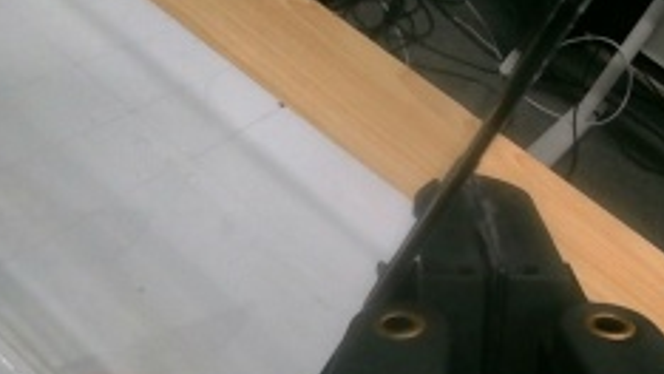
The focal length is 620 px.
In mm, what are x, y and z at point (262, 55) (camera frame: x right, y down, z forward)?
(-32, -64, 310)

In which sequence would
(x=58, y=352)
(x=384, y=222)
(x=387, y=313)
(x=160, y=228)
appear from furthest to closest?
(x=384, y=222) > (x=160, y=228) > (x=58, y=352) > (x=387, y=313)

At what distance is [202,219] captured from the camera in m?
0.213

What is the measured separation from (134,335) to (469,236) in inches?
4.80

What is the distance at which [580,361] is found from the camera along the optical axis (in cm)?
6.3

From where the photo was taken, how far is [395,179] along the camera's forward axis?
27.4 cm

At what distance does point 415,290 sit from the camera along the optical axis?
8.2 centimetres

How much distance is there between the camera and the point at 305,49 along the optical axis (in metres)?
0.322

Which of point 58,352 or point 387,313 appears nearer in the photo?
point 387,313

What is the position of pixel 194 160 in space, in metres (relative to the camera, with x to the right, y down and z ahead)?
(-0.048, -0.009, 0.229)

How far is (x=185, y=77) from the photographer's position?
25.7 centimetres

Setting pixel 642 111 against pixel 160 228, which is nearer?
pixel 160 228

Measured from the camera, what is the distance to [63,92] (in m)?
0.236

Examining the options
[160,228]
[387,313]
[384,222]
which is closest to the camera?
[387,313]

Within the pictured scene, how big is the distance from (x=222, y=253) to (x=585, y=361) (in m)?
0.156

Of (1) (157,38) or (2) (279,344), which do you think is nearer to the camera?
(2) (279,344)

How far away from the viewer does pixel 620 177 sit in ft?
4.658

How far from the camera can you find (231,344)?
0.185 m

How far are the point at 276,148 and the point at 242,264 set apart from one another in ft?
0.185

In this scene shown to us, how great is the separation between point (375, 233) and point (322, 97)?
0.097 m

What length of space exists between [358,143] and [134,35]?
0.102 m

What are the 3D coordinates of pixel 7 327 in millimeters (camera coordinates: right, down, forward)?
(-85, 37, 175)

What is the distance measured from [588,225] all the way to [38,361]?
0.759 ft
